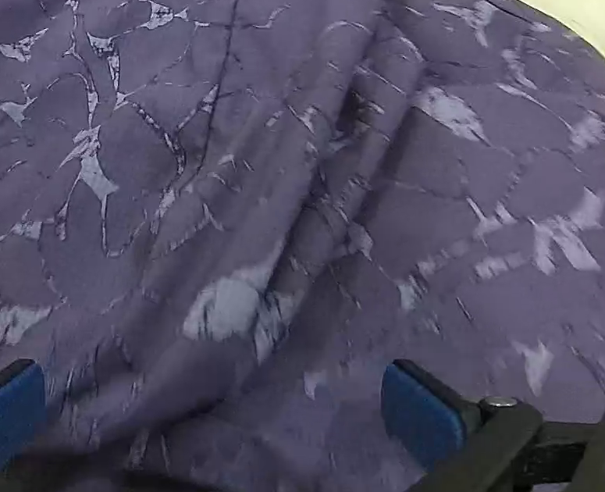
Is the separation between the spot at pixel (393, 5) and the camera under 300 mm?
Yes
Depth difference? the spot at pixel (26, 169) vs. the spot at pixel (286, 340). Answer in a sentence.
The spot at pixel (26, 169) is more remote from the camera than the spot at pixel (286, 340) by 25 mm.
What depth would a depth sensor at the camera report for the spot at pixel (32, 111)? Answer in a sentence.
The distance from the camera to the spot at pixel (32, 111) comes out to 192 mm.
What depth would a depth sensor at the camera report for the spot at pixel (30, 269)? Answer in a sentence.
As far as I can tell, the spot at pixel (30, 269) is 160 mm from the camera.
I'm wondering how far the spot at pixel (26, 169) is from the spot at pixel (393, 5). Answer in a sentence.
Between the spot at pixel (393, 5) and the spot at pixel (26, 169), the distance is 153 mm.
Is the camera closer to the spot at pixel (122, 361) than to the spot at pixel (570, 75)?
Yes
